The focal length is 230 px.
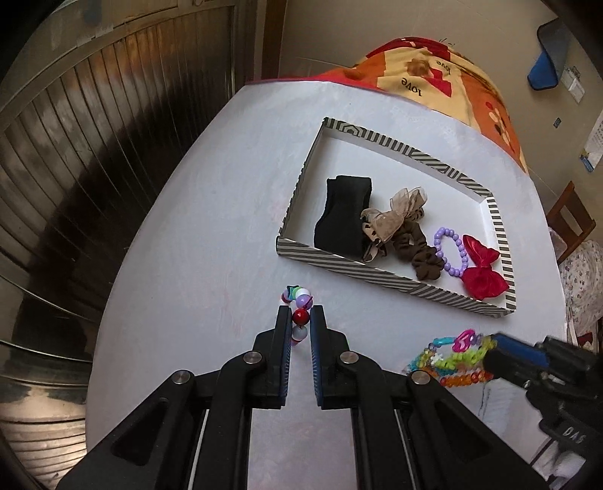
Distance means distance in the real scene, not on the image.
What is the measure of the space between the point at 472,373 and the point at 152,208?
1.154 ft

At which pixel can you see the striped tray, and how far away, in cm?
(396, 281), 21.5 cm

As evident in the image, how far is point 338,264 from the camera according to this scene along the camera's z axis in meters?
0.22

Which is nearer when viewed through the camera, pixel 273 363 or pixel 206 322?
pixel 273 363

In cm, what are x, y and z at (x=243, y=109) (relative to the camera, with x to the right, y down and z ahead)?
(-10.0, -24.6, 33.5)

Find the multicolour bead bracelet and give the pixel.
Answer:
(298, 302)

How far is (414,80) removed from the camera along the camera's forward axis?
1.139ft

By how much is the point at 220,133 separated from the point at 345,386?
1.171ft

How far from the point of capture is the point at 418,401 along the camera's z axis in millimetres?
52

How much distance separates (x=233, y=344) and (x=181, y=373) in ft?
0.43

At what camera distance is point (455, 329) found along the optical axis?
0.22m

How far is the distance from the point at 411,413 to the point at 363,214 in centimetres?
18.8

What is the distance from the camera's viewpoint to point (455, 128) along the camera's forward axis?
1.114ft

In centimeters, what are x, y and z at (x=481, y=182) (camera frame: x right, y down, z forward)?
(35.6, -13.8, 34.1)

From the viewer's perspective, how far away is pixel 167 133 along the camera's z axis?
0.34 m

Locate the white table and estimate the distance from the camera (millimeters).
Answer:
[211,212], 246 millimeters

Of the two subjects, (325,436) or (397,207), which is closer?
(325,436)

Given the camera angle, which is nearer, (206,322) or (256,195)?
(206,322)

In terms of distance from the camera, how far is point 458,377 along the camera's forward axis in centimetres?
11.6

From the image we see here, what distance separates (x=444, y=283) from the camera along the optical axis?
24.9 centimetres
